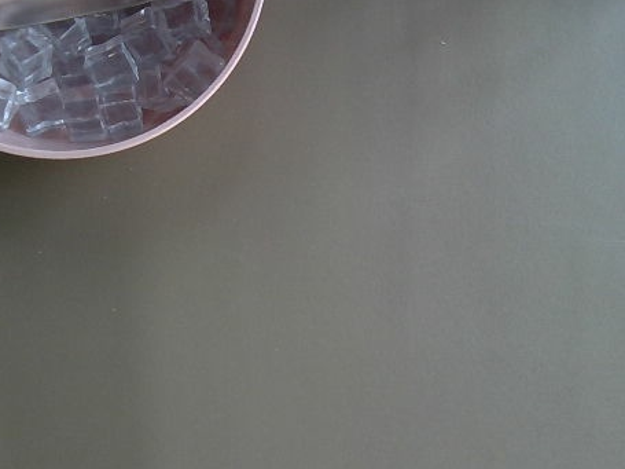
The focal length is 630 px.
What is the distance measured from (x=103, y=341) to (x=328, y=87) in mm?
211

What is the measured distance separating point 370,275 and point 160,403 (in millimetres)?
153

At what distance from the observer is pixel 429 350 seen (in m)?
0.41

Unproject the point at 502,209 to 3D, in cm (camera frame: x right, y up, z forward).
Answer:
(12.0, 1.6, 41.3)

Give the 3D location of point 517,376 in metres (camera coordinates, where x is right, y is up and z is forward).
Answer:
(0.129, -0.090, 0.415)

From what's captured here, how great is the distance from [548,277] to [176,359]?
24.1cm

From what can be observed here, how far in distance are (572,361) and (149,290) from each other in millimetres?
272

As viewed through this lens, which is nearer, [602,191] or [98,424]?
[98,424]

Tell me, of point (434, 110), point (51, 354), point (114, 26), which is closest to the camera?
point (114, 26)

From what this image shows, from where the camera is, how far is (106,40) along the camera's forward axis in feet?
1.07

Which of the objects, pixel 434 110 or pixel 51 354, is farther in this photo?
pixel 434 110

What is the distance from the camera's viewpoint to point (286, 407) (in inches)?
15.61

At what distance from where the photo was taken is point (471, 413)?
0.41 m

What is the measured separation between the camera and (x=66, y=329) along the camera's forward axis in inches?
14.95

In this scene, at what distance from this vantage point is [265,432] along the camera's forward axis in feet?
1.30

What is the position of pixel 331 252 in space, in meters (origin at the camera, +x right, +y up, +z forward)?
(0.012, -0.011, 0.400)

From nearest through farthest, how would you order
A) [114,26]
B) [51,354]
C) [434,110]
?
1. [114,26]
2. [51,354]
3. [434,110]

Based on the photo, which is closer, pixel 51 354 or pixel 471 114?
pixel 51 354

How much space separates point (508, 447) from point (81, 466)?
10.52 inches

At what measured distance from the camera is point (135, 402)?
1.263 ft

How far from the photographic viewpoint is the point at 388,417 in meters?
0.41

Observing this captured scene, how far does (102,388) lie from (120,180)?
0.13 meters

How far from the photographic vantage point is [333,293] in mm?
400
